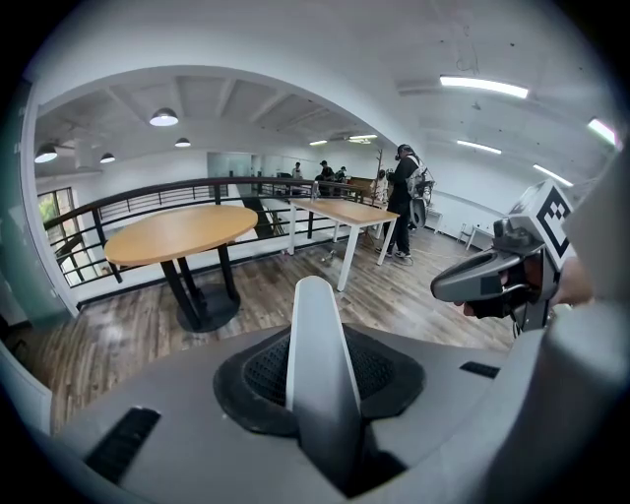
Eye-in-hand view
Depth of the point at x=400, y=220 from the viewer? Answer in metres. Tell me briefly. 2.07m, roughly.
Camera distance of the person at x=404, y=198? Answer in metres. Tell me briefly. Estimated at 1.84m.
